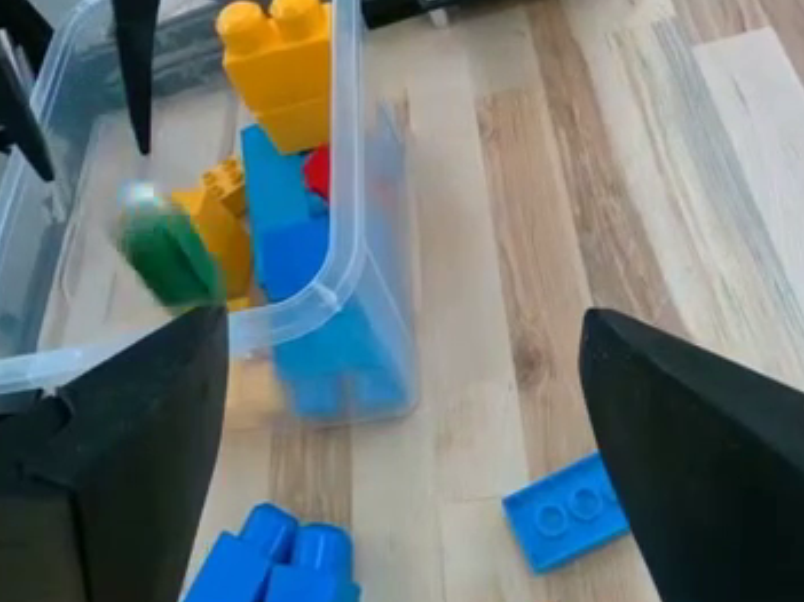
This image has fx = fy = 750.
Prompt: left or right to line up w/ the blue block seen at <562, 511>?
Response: right

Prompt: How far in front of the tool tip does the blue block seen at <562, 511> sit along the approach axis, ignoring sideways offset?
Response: 154 millimeters

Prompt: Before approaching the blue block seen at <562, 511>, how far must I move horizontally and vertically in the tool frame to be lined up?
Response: 85 millimeters right; 175 millimeters down

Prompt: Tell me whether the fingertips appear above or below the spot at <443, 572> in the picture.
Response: above

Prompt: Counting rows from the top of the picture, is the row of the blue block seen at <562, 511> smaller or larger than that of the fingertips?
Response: larger

